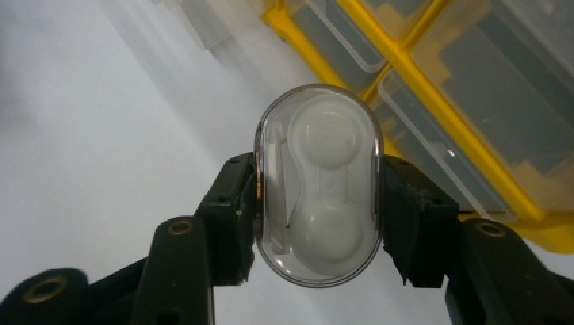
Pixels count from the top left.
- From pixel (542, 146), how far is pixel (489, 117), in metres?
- Approximately 0.026 metres.
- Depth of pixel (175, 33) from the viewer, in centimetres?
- Approximately 30.1 centimetres.
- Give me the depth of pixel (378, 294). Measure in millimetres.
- Approximately 258 millimetres.
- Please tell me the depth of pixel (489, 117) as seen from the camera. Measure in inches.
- Approximately 6.0 inches.
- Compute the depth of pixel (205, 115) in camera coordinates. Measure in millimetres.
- Approximately 285 millimetres.
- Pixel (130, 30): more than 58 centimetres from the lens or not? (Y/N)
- N.
